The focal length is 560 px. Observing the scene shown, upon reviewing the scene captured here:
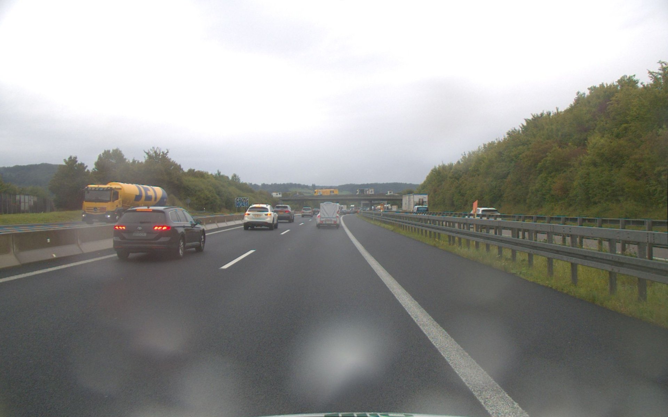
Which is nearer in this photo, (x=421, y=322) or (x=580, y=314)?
(x=421, y=322)

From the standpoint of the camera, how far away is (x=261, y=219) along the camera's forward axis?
36125mm

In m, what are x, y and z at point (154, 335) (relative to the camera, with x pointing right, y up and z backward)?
(-2.20, -1.49, -6.71)

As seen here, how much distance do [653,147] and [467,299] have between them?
36.2 meters

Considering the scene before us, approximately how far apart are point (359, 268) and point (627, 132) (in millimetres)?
42394

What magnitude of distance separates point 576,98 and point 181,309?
71.9 m

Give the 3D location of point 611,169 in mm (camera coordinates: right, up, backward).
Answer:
(22116, 2750, -45759)

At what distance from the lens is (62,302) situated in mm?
8873

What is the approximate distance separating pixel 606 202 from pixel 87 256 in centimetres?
4063

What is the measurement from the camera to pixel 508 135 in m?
79.9

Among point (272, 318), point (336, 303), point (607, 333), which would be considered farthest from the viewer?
point (336, 303)

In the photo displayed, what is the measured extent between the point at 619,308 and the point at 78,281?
9.97 m

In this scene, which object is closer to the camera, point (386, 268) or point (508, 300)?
point (508, 300)

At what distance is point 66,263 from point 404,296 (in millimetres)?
10009

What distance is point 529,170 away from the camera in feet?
213

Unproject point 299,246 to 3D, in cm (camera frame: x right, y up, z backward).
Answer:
(-160, -157, -2223)

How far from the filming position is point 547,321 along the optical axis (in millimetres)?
7731

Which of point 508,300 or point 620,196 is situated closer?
point 508,300

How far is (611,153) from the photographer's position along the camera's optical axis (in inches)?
1747

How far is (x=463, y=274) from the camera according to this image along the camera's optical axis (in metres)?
13.4

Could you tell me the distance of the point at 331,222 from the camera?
4057 cm

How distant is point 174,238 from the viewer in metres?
15.3

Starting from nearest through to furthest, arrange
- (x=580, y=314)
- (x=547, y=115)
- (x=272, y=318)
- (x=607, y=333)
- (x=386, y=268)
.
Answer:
(x=607, y=333) < (x=272, y=318) < (x=580, y=314) < (x=386, y=268) < (x=547, y=115)
